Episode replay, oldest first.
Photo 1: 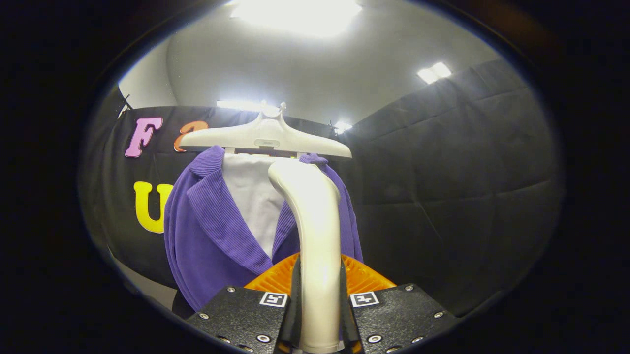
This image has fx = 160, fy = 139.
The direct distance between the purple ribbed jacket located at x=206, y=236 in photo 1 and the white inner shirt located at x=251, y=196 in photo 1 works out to 0.11 meters.
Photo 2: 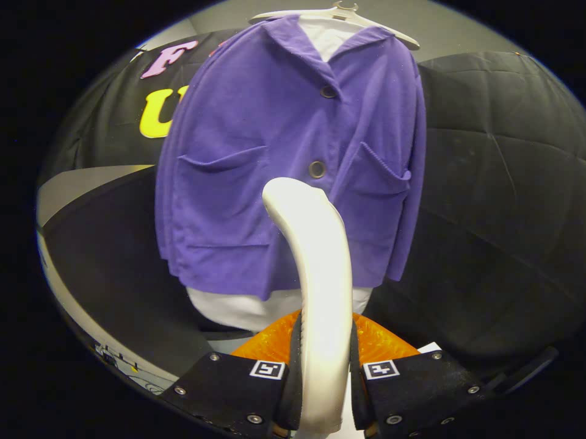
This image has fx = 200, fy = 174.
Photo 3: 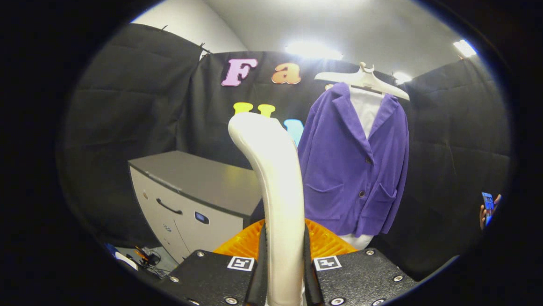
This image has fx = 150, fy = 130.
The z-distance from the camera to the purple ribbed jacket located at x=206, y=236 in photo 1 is 0.19 meters.
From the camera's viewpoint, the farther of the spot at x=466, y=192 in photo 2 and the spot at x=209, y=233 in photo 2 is the spot at x=466, y=192 in photo 2.
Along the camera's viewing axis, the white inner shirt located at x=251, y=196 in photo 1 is 0.24 meters out.
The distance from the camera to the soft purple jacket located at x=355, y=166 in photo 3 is 0.42 meters.
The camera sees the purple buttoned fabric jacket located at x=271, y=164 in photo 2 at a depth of 0.25 meters.
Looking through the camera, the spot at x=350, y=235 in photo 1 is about 0.28 meters away.
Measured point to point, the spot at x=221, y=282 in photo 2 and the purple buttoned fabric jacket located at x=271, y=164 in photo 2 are 0.21 meters apart.
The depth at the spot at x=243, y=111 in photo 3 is 1.07 meters.
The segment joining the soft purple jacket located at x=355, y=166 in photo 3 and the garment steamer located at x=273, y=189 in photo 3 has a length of 0.39 meters.
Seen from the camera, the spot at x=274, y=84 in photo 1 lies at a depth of 1.89 meters.
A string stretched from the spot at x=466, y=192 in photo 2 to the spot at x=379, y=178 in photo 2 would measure 0.47 meters.
